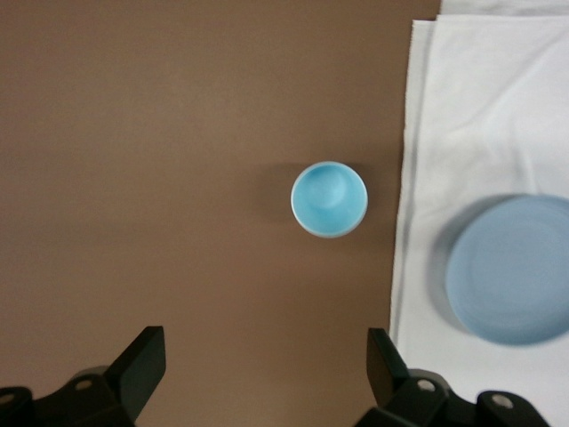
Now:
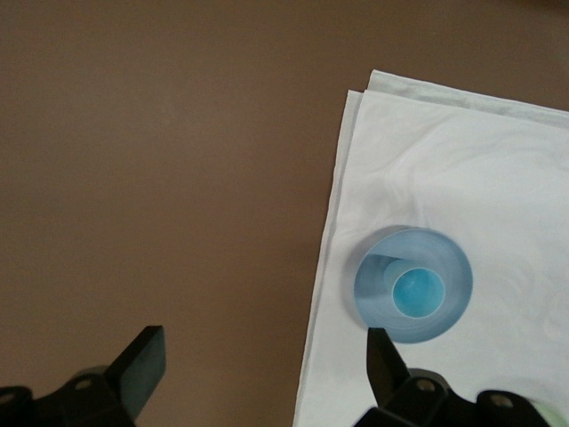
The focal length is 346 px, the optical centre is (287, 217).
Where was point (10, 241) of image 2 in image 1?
[29, 273]
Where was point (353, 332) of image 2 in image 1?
[448, 336]
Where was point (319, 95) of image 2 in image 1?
[374, 35]
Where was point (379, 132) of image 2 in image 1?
[462, 72]
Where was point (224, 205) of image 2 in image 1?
[267, 199]
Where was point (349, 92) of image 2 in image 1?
[415, 22]
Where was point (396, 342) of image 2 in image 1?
[506, 344]
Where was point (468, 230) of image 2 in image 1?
out of view
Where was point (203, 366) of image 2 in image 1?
[267, 391]
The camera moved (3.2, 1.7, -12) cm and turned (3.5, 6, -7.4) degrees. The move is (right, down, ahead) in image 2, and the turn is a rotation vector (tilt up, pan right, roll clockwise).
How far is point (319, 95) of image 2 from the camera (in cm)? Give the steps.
In image 1: (374, 35)
Lens distortion: small
With the camera's turn undone = (374, 35) rotated by (-3.5, -6, 7.4) degrees = (355, 75)
Disparity in x = 355 - 319 = 36 px
Pixels from centre = 355 - 287 = 68 px
Depth = (focal length · move right - pixels from centre · move ahead) / disparity = (346 · 3.2 - 68 · (-12)) / 36 = (1107.2 - (-816)) / 36 = 1923.2 / 36 = 53.4 cm
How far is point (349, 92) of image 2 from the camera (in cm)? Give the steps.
In image 1: (415, 22)
Lens distortion: small
With the camera's turn undone = (415, 22) rotated by (-3.5, -6, 7.4) degrees = (393, 70)
Disparity in x = 393 - 349 = 44 px
Pixels from centre = 393 - 287 = 106 px
Depth = (focal length · move right - pixels from centre · move ahead) / disparity = (346 · 3.2 - 106 · (-12)) / 44 = (1107.2 - (-1272)) / 44 = 2379.2 / 44 = 54.1 cm
